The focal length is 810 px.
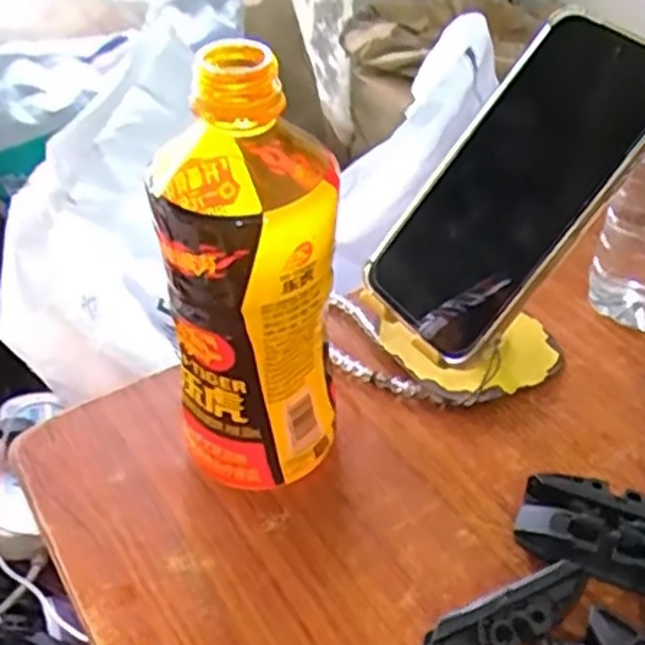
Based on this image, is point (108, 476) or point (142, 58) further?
point (142, 58)

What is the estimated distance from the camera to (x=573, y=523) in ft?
1.093

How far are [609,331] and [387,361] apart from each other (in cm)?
13.2

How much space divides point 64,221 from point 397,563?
45.3cm

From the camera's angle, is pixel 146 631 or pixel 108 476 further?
pixel 108 476

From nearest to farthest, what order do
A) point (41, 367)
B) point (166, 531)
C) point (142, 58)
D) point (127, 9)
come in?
point (166, 531) < point (41, 367) < point (142, 58) < point (127, 9)

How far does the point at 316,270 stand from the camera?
0.301 meters

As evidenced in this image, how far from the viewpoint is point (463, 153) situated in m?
0.402

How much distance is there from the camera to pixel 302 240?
28.6 centimetres

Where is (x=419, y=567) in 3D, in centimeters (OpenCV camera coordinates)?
(4.1, 10.4, 34.2)

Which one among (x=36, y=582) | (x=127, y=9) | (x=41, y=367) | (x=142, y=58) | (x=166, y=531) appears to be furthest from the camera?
(x=127, y=9)

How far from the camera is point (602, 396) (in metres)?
0.413

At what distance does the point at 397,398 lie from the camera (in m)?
0.414

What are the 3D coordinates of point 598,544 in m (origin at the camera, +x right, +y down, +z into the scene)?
(0.112, 0.090, 0.324)

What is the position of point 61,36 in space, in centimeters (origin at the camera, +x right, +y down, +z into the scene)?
(-34.1, -37.3, 106.4)

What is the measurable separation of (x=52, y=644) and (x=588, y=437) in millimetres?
436

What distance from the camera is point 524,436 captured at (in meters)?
0.395

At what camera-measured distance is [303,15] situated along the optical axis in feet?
5.672

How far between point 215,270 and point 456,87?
1.375ft

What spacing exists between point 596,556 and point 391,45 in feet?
3.201

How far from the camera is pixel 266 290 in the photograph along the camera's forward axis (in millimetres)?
294

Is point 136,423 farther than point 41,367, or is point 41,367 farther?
point 41,367

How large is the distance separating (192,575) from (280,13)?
3.697 feet
